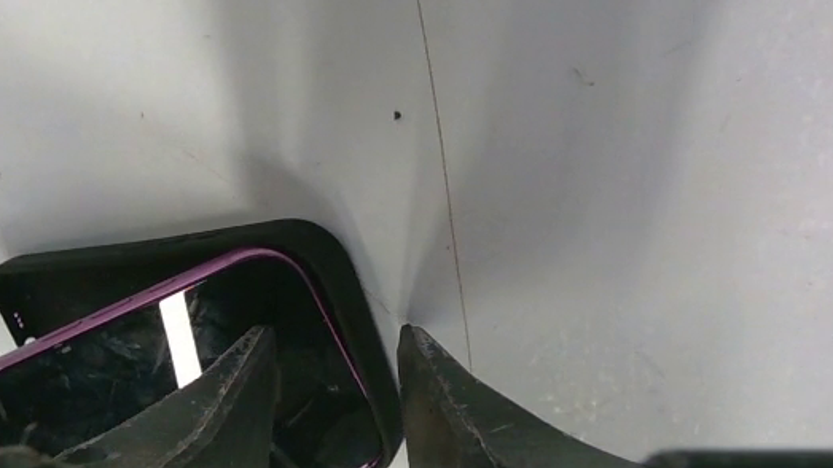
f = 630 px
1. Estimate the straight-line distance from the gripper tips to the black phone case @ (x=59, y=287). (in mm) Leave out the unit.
108
